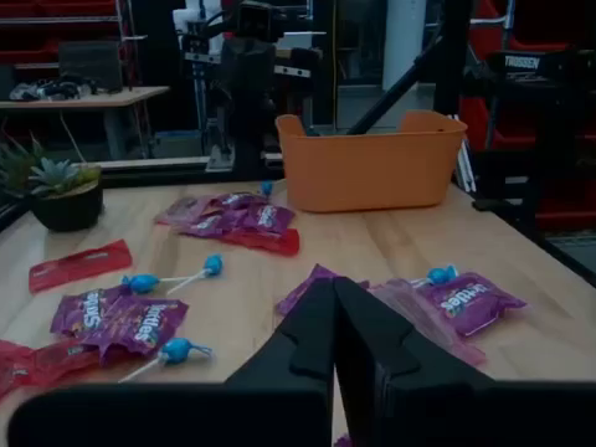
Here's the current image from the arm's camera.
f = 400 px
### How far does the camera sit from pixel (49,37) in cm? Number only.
307.0

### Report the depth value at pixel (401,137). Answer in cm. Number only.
55.0

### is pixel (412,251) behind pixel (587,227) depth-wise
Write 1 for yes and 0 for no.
0

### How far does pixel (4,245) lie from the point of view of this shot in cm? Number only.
53.0

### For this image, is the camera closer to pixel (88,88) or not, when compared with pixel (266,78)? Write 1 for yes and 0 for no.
0

